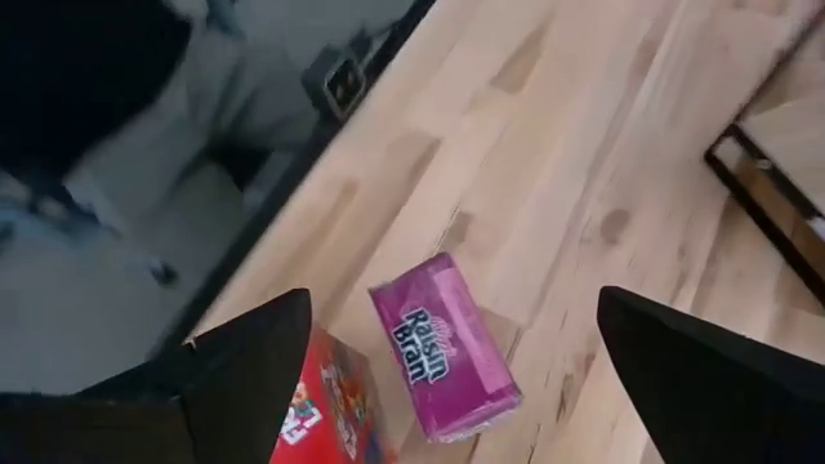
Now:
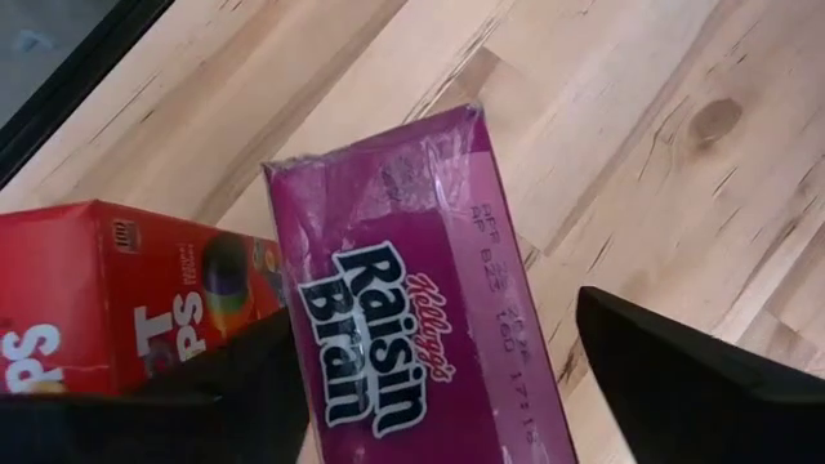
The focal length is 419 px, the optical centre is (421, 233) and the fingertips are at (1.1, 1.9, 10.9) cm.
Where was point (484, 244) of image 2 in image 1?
[458, 301]
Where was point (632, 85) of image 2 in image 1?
[556, 215]
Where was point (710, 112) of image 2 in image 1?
[610, 219]
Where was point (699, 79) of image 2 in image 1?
[595, 203]
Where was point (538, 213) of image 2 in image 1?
[518, 301]
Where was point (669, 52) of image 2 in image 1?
[573, 191]
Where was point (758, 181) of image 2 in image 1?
[652, 254]
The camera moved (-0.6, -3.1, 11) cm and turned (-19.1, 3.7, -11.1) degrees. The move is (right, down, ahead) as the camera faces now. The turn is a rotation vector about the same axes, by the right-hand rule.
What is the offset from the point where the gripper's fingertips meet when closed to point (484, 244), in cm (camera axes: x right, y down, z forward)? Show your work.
Same point in image 1: (458, 301)
Lens distortion: small
Without the rotation = (458, 301) rotated by (19.1, -3.7, 11.1) degrees = (431, 164)
Disparity in y = 164 - 244 = -80 px
Pixels from centre = 164 - 233 = -69 px
Depth = (focal length · move down - pixels from centre · move ahead) / disparity = (419 · (-3.1) - (-69) · 11) / (-80) = (-1298.9 - (-759)) / (-80) = -539.9 / (-80) = 6.7 cm
Right of the camera = (x - centre x) · depth / focal length = (484 - 421) · 6.7 / 419 = 1.0 cm
Down from the camera = (y - centre y) · depth / focal length = (244 - 233) · 6.7 / 419 = 0.2 cm
From the fingertips = (right, down, depth) - fingertips = (1.0, 0.2, 6.7) - (1.1, 1.9, 10.9) = (-0.1, -1.7, -4.2) cm
Would the fingertips close on that exact spot? no
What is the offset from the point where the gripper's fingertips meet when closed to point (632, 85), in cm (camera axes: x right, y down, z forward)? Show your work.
Same point in image 1: (556, 215)
Lens distortion: small
Without the rotation = (556, 215) rotated by (19.1, -3.7, 11.1) degrees = (549, 96)
Disparity in x = 549 - 632 = -83 px
Pixels from centre = 549 - 421 = 128 px
Depth = (focal length · move right - pixels from centre · move ahead) / disparity = (419 · (-0.6) - 128 · 11) / (-83) = (-251.4 - 1408) / (-83) = -1659.4 / (-83) = 20.0 cm
Right of the camera = (x - centre x) · depth / focal length = (632 - 421) · 20.0 / 419 = 10.1 cm
Down from the camera = (y - centre y) · depth / focal length = (85 - 233) · 20.0 / 419 = -7.1 cm
From the fingertips = (right, down, depth) - fingertips = (10.1, -7.1, 20.0) - (1.1, 1.9, 10.9) = (9.0, -9.0, 9.1) cm
Would the fingertips close on that exact spot? no
